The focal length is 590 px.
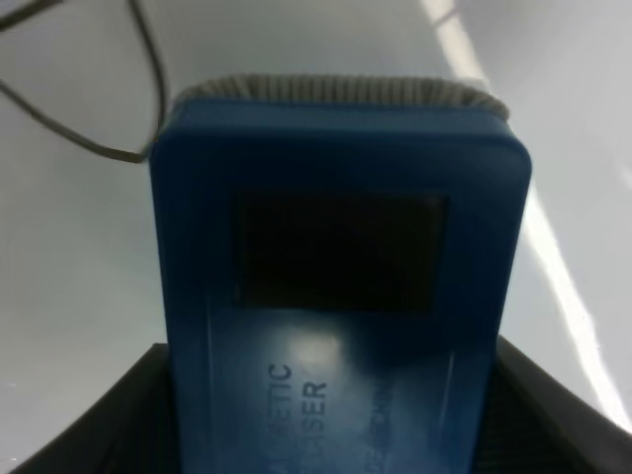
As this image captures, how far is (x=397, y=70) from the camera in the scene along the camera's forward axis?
152 mm

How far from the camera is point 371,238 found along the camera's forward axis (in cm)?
8.8

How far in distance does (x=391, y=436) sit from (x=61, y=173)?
117 mm

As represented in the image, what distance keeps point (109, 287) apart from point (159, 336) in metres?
0.022

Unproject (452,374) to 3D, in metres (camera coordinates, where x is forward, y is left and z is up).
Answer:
(0.098, -0.023, -0.022)

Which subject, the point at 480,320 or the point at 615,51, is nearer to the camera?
the point at 480,320

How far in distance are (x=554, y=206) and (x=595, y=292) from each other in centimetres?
3.3

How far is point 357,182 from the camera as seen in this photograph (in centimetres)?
8.4

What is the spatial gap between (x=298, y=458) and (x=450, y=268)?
44 mm

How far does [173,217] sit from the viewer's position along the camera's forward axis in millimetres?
86

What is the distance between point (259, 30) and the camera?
0.483 feet

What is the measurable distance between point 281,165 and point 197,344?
0.109 feet

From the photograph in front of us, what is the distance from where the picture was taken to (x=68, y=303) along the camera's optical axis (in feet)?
0.613

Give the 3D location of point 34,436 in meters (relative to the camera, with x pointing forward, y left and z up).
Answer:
(0.211, 0.098, -0.069)

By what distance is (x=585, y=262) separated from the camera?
0.176 meters

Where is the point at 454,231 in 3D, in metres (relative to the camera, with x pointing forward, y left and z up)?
(0.088, -0.021, 0.001)

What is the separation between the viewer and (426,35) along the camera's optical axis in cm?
14.8

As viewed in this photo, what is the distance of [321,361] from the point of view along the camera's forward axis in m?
0.097

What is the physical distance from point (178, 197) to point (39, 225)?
0.354 feet

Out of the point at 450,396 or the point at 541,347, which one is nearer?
the point at 450,396

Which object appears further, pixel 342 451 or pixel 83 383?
pixel 83 383
